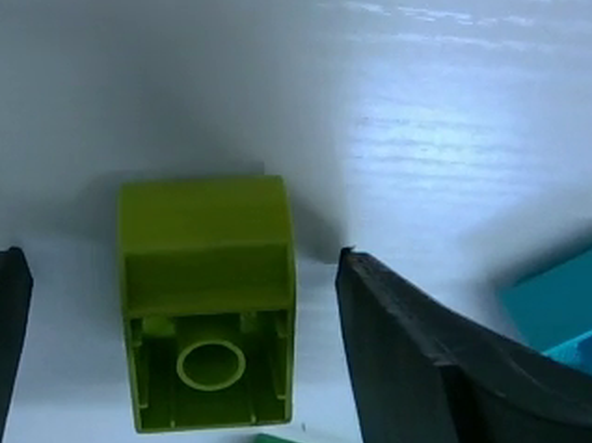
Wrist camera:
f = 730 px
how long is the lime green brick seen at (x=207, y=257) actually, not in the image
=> roughly 49 millimetres
